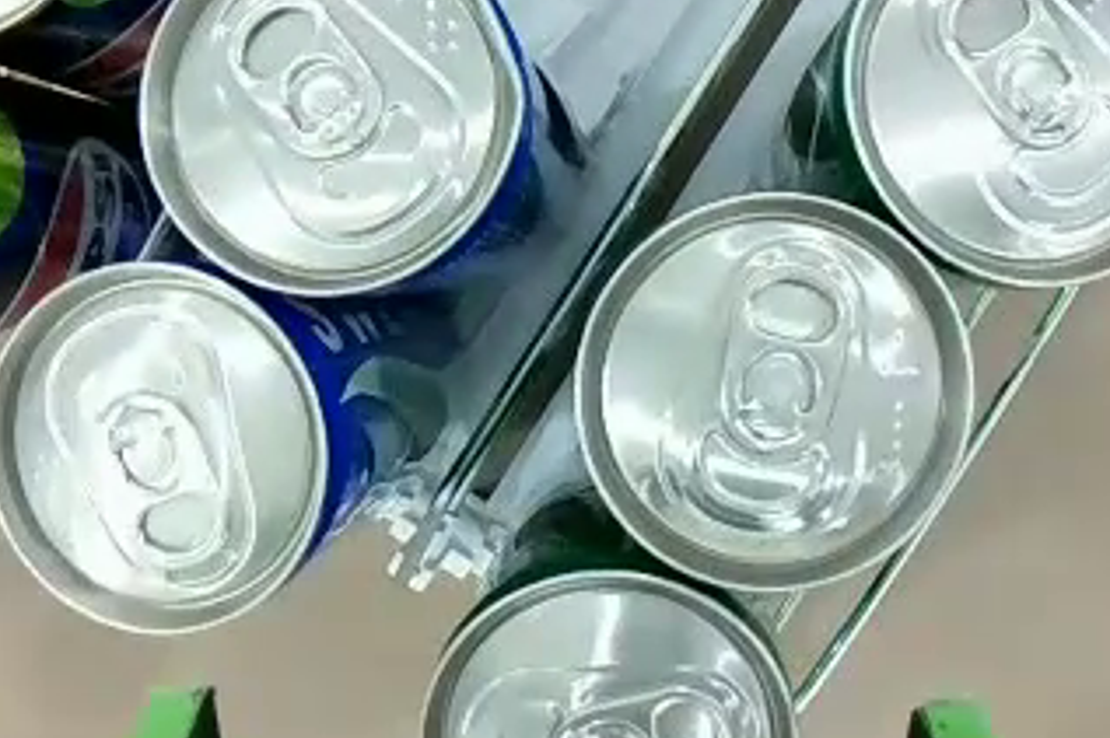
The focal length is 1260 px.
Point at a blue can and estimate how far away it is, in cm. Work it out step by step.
Pixel: (351, 131)
Edges: (181, 224), (502, 19)
Span in the image = √((502 - 181)² + (224 - 19)²) = 381 px
Actual span ≈ 5.0 cm
Depth = focal length · actual span / span in the image = 1260 · 5.0 / 381 = 16.5 cm
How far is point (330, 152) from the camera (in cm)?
16.1
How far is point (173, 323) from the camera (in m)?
0.17
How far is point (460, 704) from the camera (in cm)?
16.7
